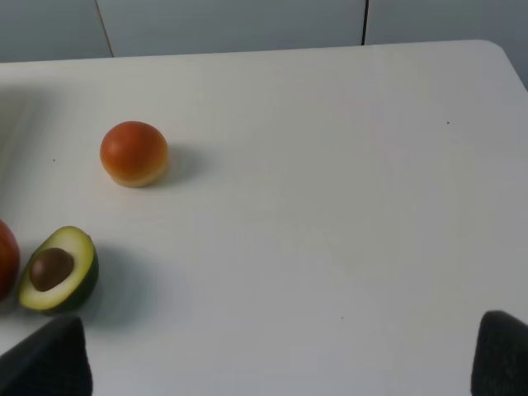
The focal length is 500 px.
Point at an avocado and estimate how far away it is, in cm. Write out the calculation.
Location: (81, 278)
Endpoints: (42, 311), (82, 232)
Apparent size = √((82 - 42)² + (311 - 232)²) = 89 px
Physical size ≈ 6.9 cm
Distance from the camera = focal length · physical size / apparent size = 500 · 6.9 / 89 = 38.8 cm
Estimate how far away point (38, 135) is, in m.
0.55
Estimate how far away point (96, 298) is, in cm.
41.8
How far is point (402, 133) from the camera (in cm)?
53.3
